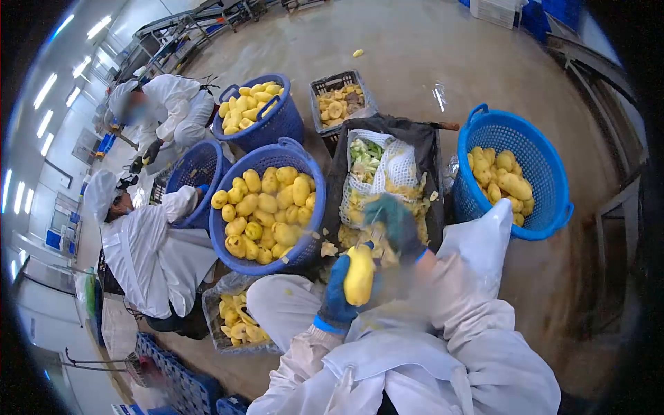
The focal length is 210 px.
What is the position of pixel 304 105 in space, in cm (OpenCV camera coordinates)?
(-17.6, -67.1, 121.9)

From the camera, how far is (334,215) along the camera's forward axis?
0.720 metres

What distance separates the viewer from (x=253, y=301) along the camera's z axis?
0.451 m

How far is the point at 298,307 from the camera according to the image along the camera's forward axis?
45.6 cm

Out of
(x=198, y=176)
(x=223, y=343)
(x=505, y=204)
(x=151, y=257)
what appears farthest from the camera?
(x=198, y=176)

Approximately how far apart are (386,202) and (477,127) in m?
0.522

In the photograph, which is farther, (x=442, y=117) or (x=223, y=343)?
(x=442, y=117)

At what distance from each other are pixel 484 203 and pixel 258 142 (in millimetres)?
955

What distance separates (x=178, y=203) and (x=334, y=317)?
74.9cm

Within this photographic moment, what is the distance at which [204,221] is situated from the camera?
0.788m

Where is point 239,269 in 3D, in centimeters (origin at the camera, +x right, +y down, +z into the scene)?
(-28.2, 17.5, 59.0)

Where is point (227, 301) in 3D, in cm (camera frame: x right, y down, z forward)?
(-46.1, 39.6, 79.9)

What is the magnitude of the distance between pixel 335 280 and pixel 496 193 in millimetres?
603

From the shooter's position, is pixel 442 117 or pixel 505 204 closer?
pixel 505 204

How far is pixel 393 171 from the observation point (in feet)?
2.218

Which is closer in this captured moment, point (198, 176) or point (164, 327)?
point (164, 327)

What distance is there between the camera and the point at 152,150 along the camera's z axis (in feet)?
2.782

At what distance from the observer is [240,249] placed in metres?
0.657

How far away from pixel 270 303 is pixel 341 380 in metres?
0.268

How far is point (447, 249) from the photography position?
415 millimetres

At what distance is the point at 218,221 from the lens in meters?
0.705

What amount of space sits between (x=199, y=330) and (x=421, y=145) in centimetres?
131.3

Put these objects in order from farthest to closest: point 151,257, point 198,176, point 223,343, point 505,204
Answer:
point 198,176 → point 223,343 → point 151,257 → point 505,204
